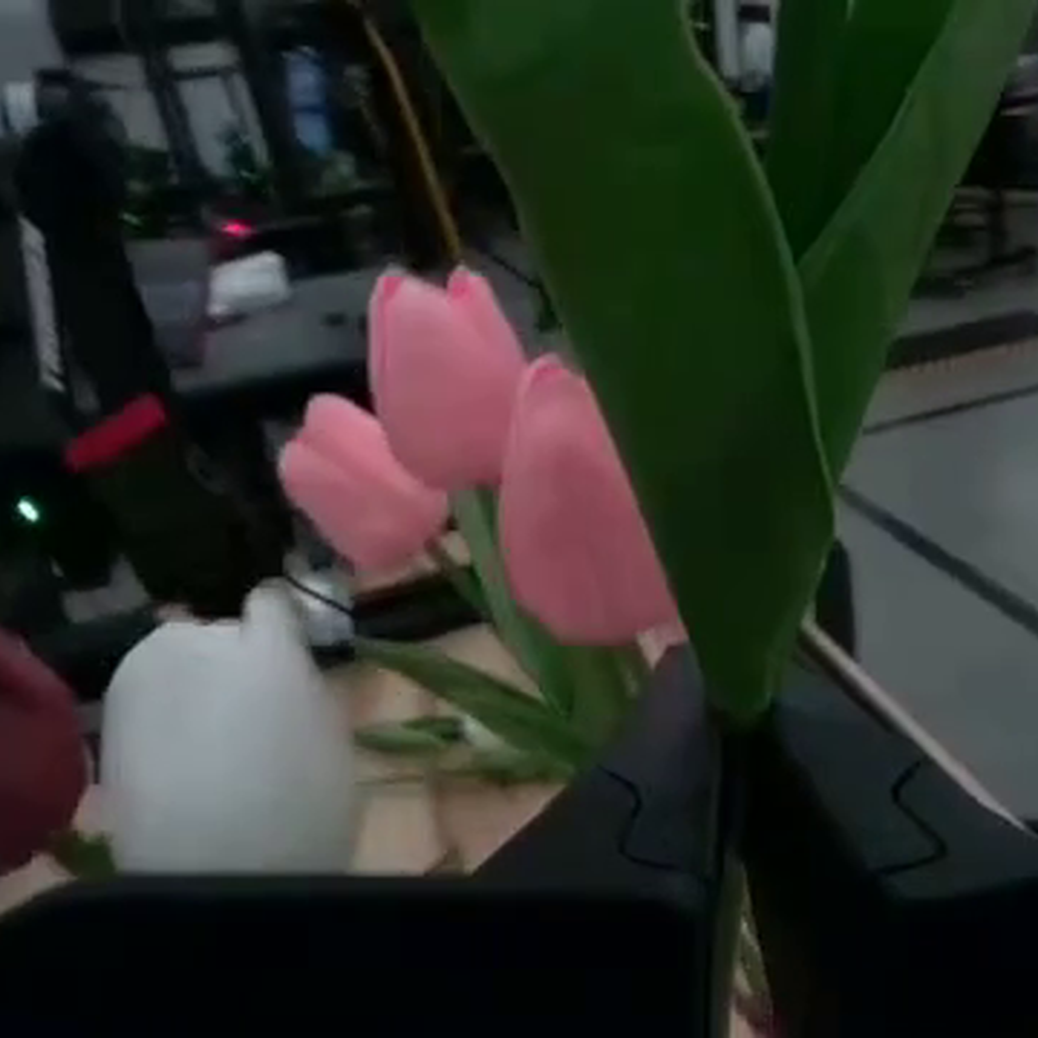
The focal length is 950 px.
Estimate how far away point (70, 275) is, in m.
0.532
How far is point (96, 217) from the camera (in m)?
0.543
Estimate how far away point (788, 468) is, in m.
0.079
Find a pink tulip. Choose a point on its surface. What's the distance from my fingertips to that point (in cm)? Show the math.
Where the fingertips would meet: pixel (731, 685), depth ≈ 10.9 cm
Pink tulip: pixel (583, 566), depth ≈ 14.0 cm
Forward = object depth - fingertip depth = 14.0 - 10.9 = 3.1 cm
Right of the fingertips ≈ -1.9 cm
Down from the fingertips ≈ -1.2 cm
Total distance = √(forward² + right² + down²) = √(3.1² + (-1.9)² + (-1.2)²) = 3.8 cm
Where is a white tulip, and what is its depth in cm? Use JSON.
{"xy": [232, 797], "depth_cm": 12.4}
